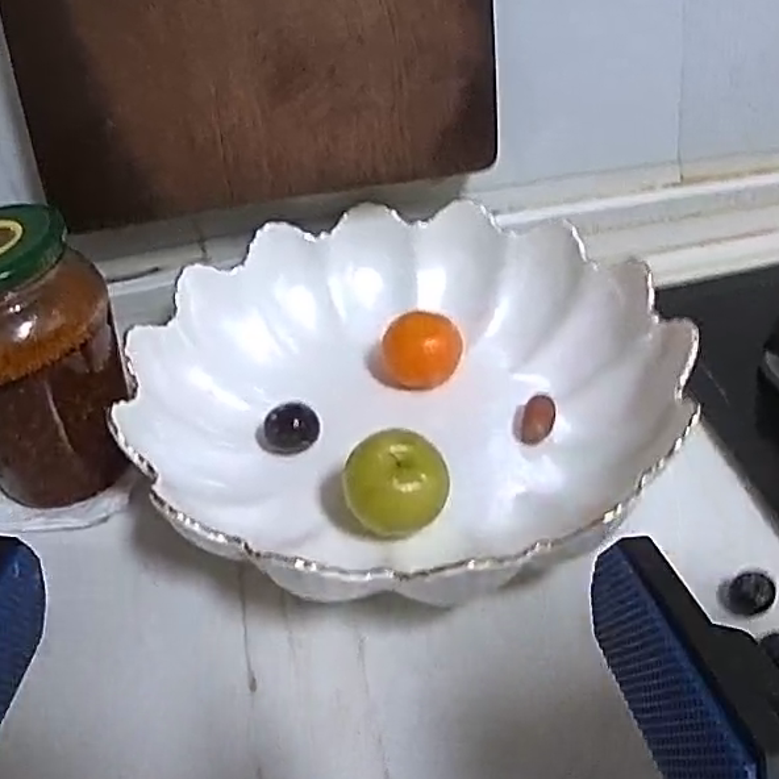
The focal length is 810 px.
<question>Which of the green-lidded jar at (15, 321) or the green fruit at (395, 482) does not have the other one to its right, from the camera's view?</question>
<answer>the green fruit</answer>
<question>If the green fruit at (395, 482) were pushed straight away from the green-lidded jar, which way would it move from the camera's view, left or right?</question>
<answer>right</answer>
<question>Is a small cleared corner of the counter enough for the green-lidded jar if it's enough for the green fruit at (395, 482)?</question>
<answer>no</answer>
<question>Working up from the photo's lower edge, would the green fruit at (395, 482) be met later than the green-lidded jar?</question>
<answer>no</answer>
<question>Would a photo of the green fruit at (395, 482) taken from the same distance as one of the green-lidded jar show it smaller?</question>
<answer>yes</answer>
